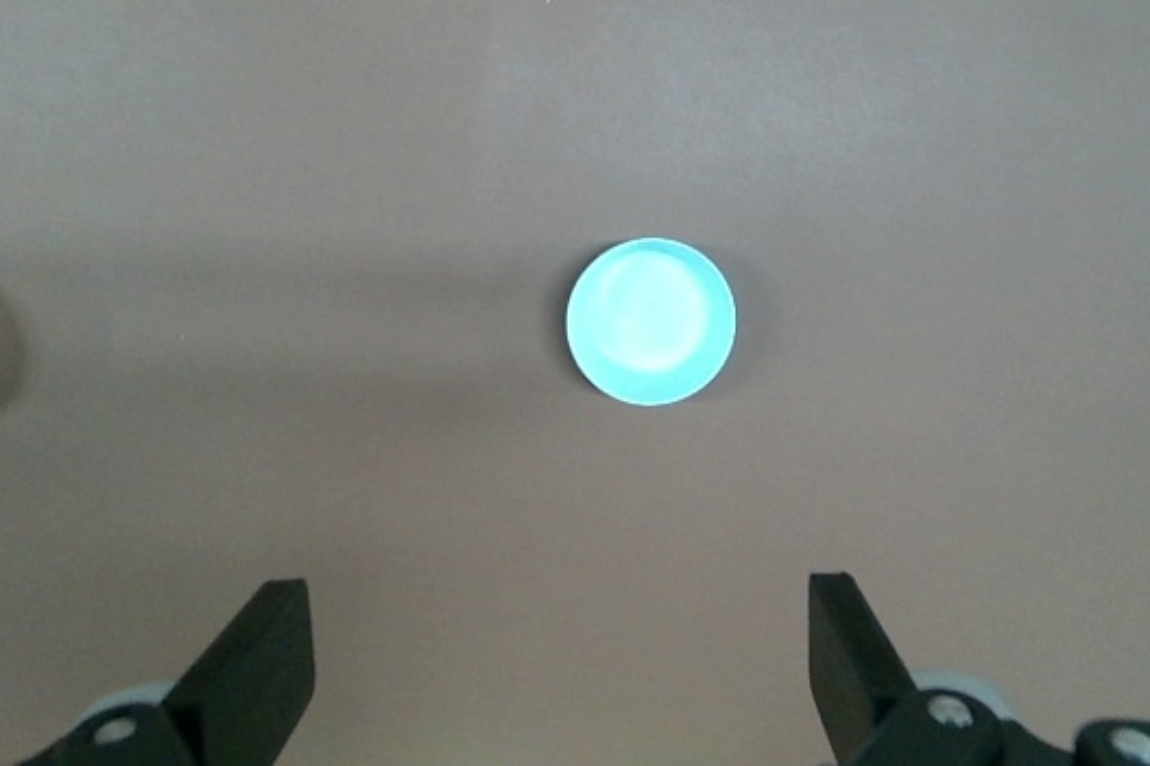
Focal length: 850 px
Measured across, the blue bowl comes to 12.1 cm.
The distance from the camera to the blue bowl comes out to 62.4 cm.
